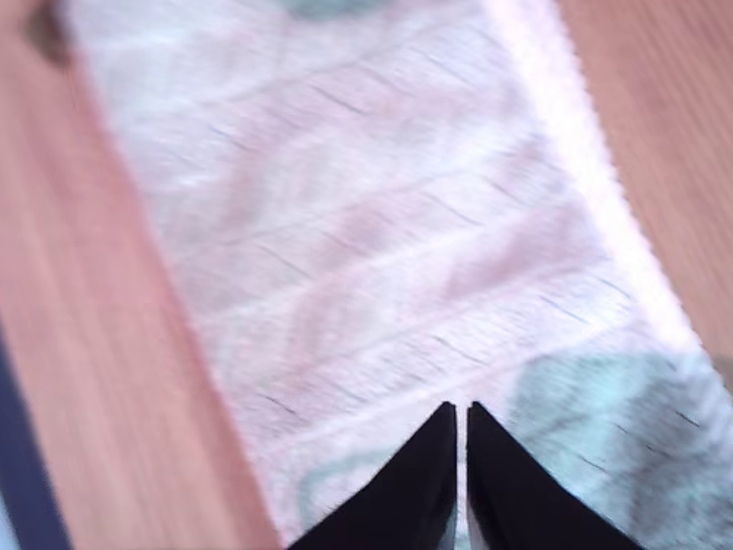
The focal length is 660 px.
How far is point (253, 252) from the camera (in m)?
0.21
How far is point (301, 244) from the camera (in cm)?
20.6
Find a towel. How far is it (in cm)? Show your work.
Location: (350, 121)
Opposite edges: (197, 336), (610, 159)
Span in pixels = √((610 - 197)² + (336 - 159)²) = 449 px
Actual span ≈ 14.0 cm
Distance from the camera = focal length · actual span / span in pixels = 660 · 14.0 / 449 = 20.6 cm
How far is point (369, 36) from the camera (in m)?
0.21
